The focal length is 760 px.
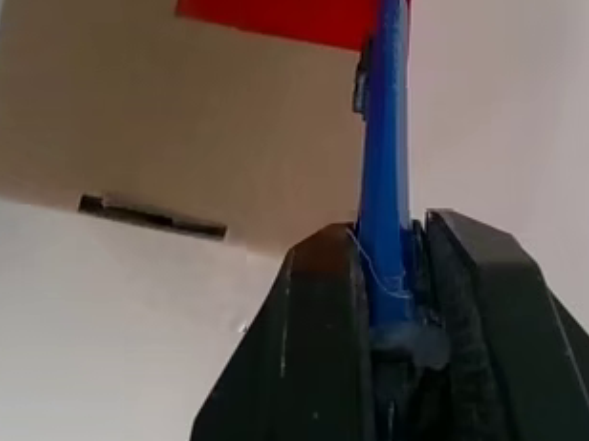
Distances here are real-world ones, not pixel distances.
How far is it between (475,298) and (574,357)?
0.010 m

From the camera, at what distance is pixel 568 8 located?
0.738 ft

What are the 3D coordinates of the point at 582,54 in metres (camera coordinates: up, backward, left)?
(0.051, -0.226, -0.088)

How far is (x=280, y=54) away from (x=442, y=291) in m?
0.067

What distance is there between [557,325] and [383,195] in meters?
0.032

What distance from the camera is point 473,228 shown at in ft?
0.283

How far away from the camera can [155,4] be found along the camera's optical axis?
135 mm

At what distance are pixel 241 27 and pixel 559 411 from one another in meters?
0.094

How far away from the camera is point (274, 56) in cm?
13.4

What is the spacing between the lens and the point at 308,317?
7.1 cm

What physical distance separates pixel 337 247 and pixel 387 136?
0.024 m

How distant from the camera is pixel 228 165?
136 millimetres

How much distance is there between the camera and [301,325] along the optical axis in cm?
7.0

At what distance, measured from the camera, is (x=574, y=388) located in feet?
0.207

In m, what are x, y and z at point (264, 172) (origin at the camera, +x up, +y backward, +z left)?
(0.009, -0.135, 0.005)

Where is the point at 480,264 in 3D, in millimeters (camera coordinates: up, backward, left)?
(-4, -75, -19)

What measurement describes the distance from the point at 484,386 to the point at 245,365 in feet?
0.070

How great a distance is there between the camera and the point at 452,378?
7.5 centimetres
